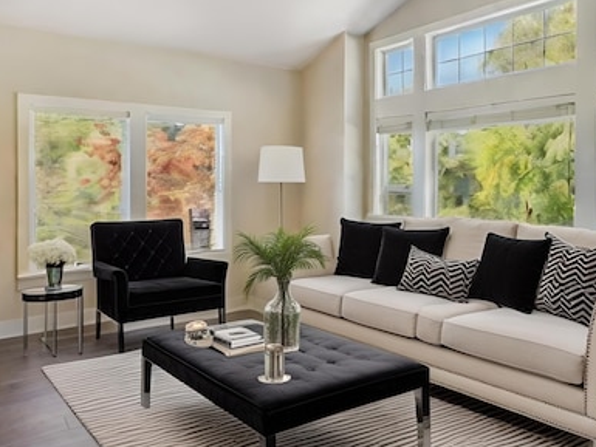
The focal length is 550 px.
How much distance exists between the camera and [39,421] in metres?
2.96

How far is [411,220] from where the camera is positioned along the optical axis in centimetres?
438

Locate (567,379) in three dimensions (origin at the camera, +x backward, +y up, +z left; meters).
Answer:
(-2.48, -0.70, -1.22)

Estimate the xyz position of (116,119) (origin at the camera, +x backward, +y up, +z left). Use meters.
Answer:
(-4.88, 0.92, 1.59)

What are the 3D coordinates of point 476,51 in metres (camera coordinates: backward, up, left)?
(-4.32, 1.39, -1.44)

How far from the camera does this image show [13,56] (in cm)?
440

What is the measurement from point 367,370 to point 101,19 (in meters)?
3.58

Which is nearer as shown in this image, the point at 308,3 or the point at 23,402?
the point at 23,402

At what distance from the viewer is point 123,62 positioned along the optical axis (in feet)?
16.0

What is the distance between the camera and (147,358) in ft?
10.1

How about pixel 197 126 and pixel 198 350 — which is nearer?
pixel 198 350

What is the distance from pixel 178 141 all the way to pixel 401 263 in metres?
2.51

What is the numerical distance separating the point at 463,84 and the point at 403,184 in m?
1.09

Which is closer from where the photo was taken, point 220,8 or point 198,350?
point 198,350

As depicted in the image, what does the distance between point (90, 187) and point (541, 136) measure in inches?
145

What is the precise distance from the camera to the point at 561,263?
121 inches

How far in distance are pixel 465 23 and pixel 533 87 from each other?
863mm

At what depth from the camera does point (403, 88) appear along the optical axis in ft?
16.3

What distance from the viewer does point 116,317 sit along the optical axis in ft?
13.4

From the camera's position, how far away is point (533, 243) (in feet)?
10.5

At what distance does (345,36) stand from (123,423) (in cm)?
382

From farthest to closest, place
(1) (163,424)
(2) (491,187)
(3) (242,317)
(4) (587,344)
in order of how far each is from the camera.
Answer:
(3) (242,317) > (2) (491,187) > (1) (163,424) > (4) (587,344)

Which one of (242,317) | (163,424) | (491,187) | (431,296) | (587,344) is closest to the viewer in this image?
(587,344)
